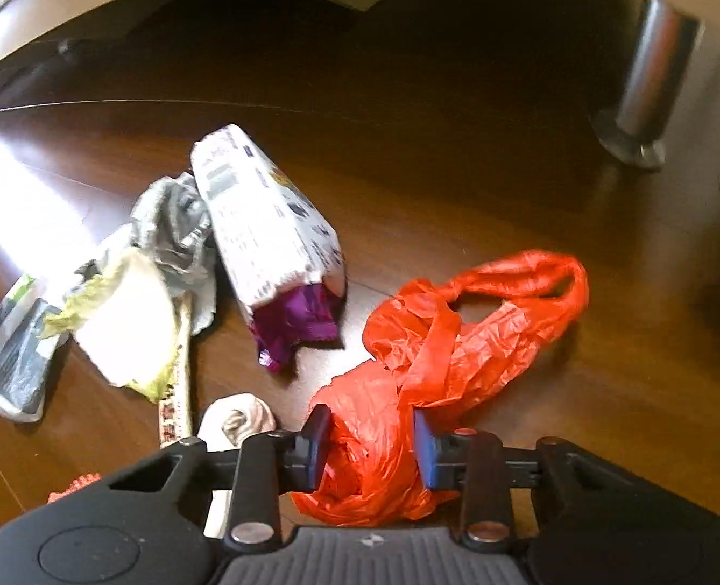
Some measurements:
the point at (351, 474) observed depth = 127 millimeters
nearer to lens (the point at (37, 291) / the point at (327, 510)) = the point at (327, 510)
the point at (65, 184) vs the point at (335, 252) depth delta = 157 millimeters
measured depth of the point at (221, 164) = 239 millimeters
